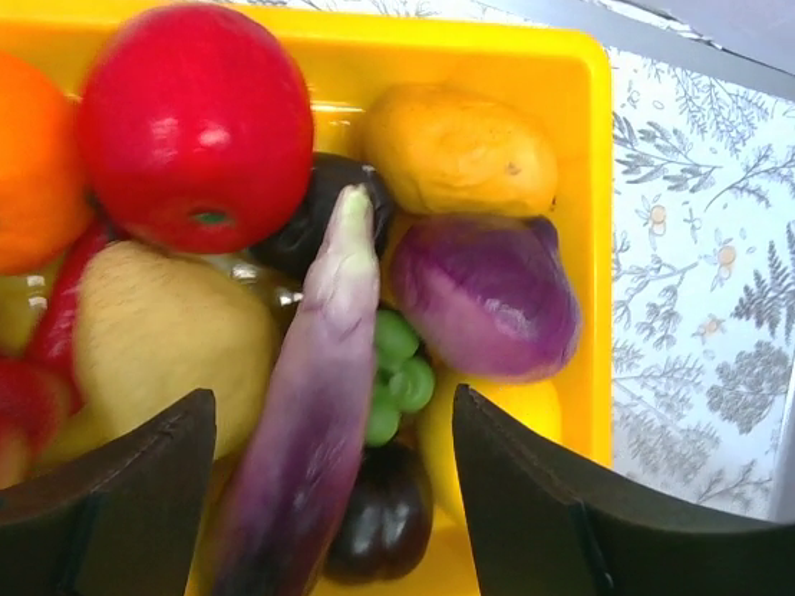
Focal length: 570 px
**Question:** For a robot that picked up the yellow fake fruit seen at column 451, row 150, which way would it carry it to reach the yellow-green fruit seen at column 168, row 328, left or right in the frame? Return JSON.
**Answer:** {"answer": "left"}

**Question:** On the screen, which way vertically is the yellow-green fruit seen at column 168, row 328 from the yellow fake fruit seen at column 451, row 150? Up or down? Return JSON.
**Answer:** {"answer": "down"}

